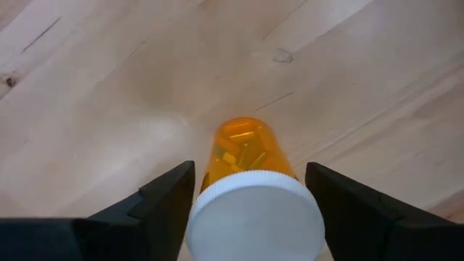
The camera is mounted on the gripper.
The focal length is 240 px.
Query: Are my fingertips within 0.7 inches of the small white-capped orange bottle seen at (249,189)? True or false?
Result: False
